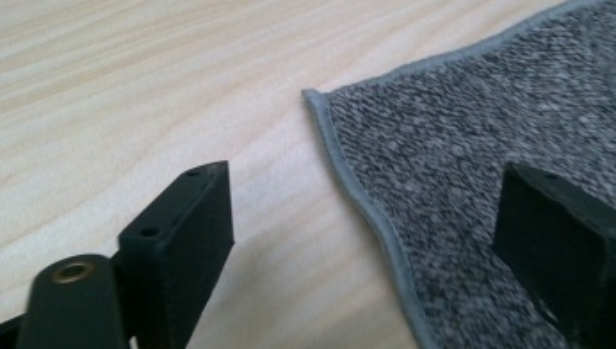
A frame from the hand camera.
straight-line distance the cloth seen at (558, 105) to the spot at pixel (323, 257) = 10 centimeters.
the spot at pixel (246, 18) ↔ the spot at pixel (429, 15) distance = 8 centimeters.
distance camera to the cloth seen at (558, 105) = 14 centimeters.
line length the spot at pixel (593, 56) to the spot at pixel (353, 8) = 10 centimeters.
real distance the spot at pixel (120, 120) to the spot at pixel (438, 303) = 12 centimeters.
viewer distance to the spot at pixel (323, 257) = 12 centimeters.
